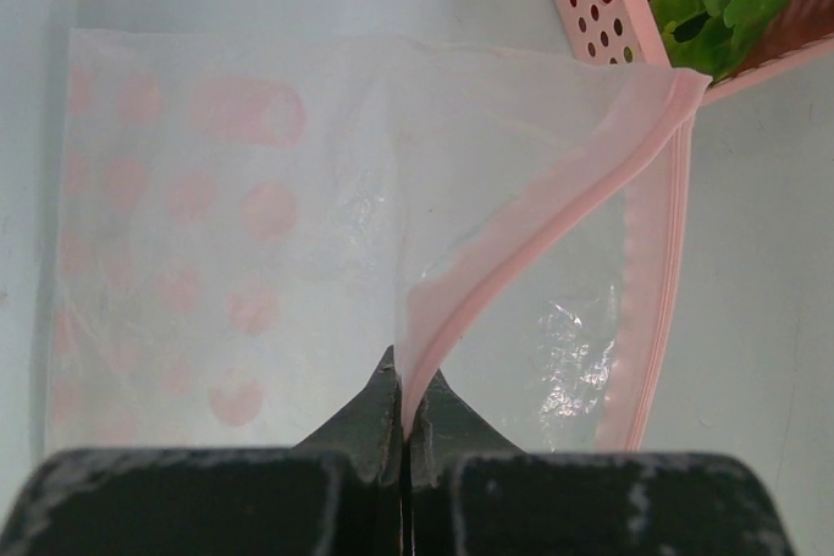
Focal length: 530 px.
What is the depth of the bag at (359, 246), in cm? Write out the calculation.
Actual span ≈ 36.2 cm
Opposite edges: (59, 240), (679, 253)
Apparent span = √((679 − 59)² + (253 − 240)²) = 620 px
Depth = focal length × actual span / apparent span = 530 × 36.2 / 620 = 30.9 cm
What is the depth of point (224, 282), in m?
0.29
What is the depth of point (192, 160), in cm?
28.8
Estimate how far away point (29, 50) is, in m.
0.27
